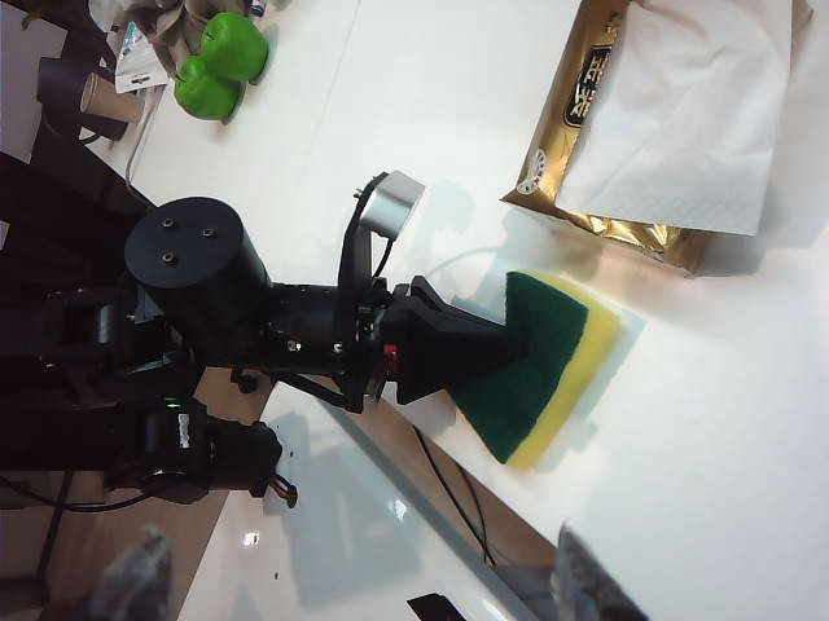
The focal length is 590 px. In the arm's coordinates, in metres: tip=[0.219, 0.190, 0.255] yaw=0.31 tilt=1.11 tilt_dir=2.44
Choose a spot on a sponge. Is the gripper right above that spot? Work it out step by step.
Sponge: pixel (552, 364)
Going straight down, the gripper lands at: (810, 522)
Offset right in the image ≈ -0.103 m
Offset up in the image ≈ 0.077 m
Image right, in the arm's axes = (cos(yaw), sin(yaw)) = (cos(0.31), sin(0.31)) = (0.952, 0.305)
Image up, in the arm's axes = (-sin(yaw), cos(yaw)) = (-0.305, 0.952)
Move = offset right × image right + offset up × image up = -0.103 × (0.952, 0.305) + 0.077 × (-0.305, 0.952) = (-0.122, 0.042) m
New position = tip + move = (0.219, 0.190) + (-0.122, 0.042) = (0.097, 0.232) m
Length of the move = √((-0.122)² + 0.042²) = 0.129 m
Lined up (within 0.02 m)? 0.129 ≥ 0.02, so no
